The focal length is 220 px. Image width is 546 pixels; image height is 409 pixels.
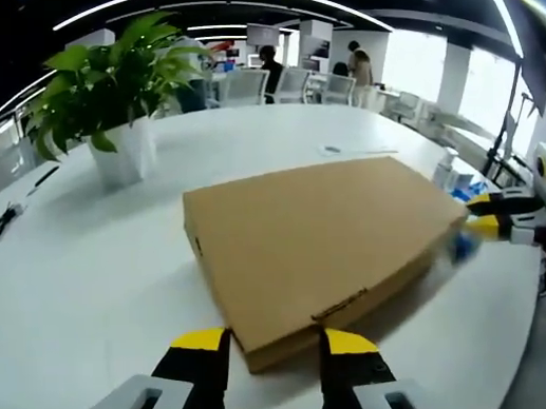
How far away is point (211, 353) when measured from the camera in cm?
7.5

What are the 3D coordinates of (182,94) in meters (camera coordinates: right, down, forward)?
(-1.160, -1.446, 2.460)

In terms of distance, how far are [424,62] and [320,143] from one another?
536.2 cm

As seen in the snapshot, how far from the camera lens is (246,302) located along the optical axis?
10.8 cm

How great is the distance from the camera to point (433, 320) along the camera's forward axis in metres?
0.185

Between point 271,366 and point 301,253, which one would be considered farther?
point 271,366

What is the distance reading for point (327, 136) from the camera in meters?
0.644

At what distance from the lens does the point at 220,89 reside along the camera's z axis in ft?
7.042

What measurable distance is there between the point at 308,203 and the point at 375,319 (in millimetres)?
145

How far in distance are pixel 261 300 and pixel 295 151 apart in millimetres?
458

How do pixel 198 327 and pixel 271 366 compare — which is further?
pixel 198 327

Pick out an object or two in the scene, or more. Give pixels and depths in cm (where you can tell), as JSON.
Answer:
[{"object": "shoe box", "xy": [319, 242], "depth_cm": 14.5}, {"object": "white table", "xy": [85, 267]}, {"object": "potted plant", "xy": [116, 88], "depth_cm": 26.7}]

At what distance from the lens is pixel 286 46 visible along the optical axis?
18.551ft

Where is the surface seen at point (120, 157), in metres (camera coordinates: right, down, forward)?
(-0.289, -0.097, 0.349)

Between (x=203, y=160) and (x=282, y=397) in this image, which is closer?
(x=282, y=397)

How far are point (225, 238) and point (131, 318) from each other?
0.514ft

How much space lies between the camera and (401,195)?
204 millimetres

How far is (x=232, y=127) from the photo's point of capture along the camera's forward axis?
0.671 meters
